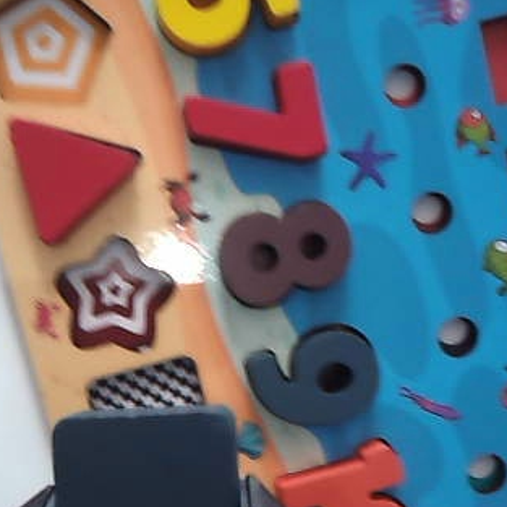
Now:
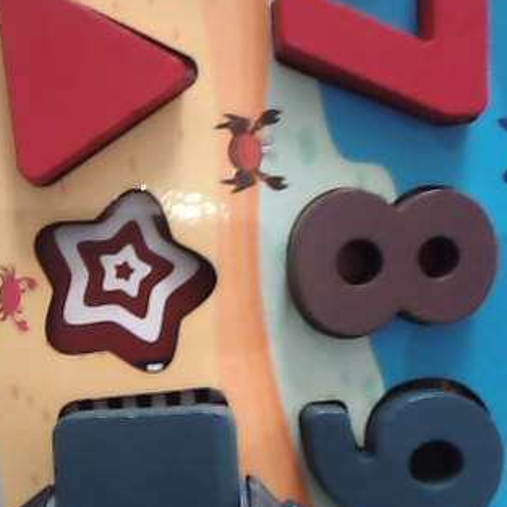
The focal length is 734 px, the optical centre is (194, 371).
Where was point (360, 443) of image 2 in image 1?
[286, 374]
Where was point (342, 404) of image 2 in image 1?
[271, 351]
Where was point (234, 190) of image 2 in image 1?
[177, 226]
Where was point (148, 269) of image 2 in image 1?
[130, 287]
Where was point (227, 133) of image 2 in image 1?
[167, 192]
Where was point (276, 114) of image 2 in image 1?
[196, 175]
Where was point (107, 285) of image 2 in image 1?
[105, 301]
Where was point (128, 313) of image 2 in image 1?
[122, 317]
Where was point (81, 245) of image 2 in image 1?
[84, 278]
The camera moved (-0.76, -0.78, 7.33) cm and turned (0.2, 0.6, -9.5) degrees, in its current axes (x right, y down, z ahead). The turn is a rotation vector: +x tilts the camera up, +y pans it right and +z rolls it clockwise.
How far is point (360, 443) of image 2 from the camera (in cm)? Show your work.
In image 1: (286, 374)
Lens distortion: small
Corrected for the turn = (286, 374) rotated by (-0.2, -0.6, 9.5) degrees = (276, 391)
Parallax in x = 276 − 360 = -84 px
Pixels from centre = 276 − 194 = 82 px
Depth = (focal length × move right − pixels from centre × move ahead) ÷ parallax = (734 × (-0.76) − 82 × 7.33) ÷ (-84) = (-557.84 − 601.06) ÷ (-84) = -1158.9 ÷ (-84) = 13.8 cm
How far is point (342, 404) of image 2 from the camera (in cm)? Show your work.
In image 1: (271, 351)
Lens distortion: small
Corrected for the turn = (271, 351) rotated by (-0.2, -0.6, 9.5) degrees = (265, 366)
Parallax in x = 265 − 342 = -77 px
Pixels from centre = 265 − 194 = 71 px
Depth = (focal length × move right − pixels from centre × move ahead) ÷ parallax = (734 × (-0.76) − 71 × 7.33) ÷ (-77) = (-557.84 − 520.43) ÷ (-77) = -1078.27 ÷ (-77) = 14.0 cm
